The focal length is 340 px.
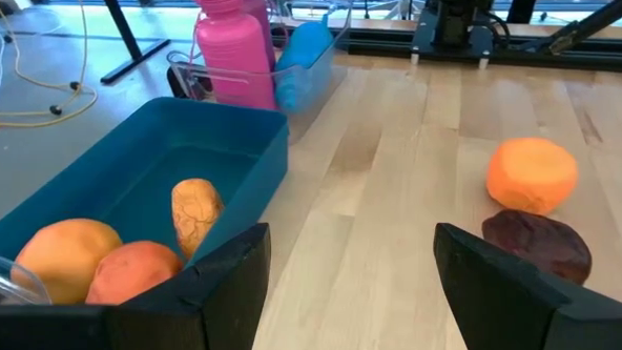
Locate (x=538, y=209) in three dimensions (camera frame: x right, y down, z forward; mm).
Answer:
(205, 31, 299)

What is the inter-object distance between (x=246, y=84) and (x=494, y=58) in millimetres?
400

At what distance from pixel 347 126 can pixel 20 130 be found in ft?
1.671

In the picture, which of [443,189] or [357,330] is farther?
[443,189]

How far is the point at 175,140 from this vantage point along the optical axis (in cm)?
44.4

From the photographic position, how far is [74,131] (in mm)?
519

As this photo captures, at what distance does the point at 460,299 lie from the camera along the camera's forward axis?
0.088 meters

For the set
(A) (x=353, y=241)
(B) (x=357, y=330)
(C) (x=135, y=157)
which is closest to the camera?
(B) (x=357, y=330)

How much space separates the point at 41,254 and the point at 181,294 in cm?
26.1

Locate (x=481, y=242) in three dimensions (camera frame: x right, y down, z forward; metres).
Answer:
(0.046, 0.018, 0.090)

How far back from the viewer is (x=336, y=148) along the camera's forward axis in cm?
42.5

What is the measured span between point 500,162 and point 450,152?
8.8 centimetres

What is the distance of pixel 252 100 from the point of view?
1.326 feet

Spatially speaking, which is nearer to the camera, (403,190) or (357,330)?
(357,330)

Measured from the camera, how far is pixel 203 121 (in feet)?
1.358

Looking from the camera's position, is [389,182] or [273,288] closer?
[273,288]

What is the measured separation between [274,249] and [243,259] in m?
0.250

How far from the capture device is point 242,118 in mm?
389

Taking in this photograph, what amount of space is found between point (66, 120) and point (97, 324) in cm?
63.9

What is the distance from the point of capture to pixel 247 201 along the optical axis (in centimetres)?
31.4

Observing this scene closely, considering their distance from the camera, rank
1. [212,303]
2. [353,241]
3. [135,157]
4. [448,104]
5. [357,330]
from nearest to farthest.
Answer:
[212,303] → [357,330] → [353,241] → [135,157] → [448,104]

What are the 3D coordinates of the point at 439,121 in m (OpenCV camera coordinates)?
(0.170, -0.071, 0.446)

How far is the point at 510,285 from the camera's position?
6.7cm
